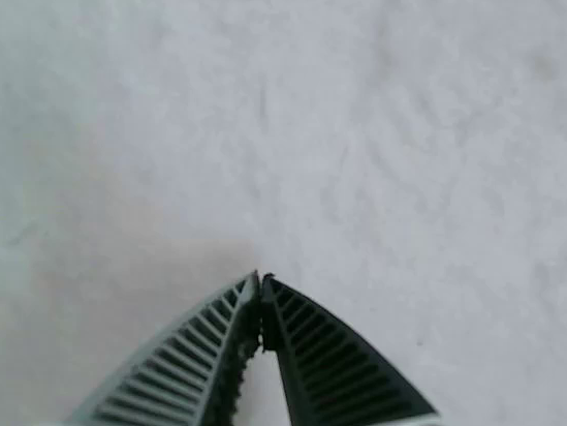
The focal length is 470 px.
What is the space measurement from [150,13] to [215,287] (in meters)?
0.091

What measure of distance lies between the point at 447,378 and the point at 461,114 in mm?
75

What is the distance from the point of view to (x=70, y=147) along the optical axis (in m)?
0.149

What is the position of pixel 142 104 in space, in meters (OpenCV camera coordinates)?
(-0.045, -0.034, 0.148)

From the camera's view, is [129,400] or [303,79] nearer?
[129,400]

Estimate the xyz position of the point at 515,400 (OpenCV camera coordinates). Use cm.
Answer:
(6.2, 5.0, 12.5)

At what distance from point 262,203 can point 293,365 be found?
56mm

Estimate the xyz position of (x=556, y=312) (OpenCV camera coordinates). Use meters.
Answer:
(0.074, 0.027, 0.126)

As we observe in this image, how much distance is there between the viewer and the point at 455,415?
0.125 metres

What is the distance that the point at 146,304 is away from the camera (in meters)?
0.140

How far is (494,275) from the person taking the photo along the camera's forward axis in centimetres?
13.0

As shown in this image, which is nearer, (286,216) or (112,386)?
(112,386)

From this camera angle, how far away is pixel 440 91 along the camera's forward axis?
0.453 ft

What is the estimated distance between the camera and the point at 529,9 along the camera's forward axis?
138 millimetres

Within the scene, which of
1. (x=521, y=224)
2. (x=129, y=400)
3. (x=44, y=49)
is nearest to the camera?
(x=129, y=400)

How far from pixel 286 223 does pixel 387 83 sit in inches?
2.06

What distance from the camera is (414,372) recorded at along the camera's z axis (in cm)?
12.8

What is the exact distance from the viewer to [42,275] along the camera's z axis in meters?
0.145

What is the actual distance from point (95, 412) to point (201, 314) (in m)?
0.033

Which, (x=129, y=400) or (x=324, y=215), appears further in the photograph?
(x=324, y=215)

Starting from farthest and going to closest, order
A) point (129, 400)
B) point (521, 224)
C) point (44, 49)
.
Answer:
1. point (44, 49)
2. point (521, 224)
3. point (129, 400)

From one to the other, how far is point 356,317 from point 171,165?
0.235 feet

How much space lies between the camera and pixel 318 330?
103mm
